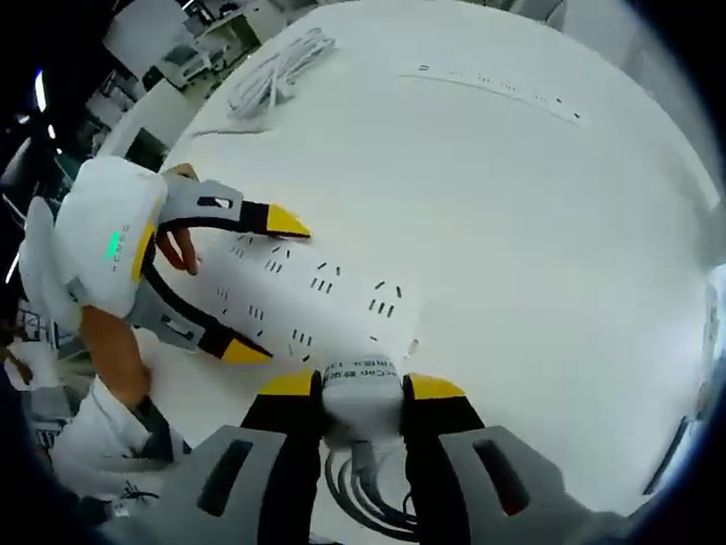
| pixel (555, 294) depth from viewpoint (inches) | 6 |
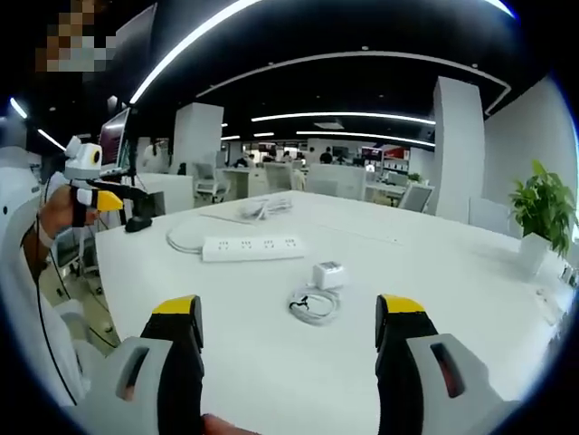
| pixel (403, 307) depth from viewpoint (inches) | 3 |
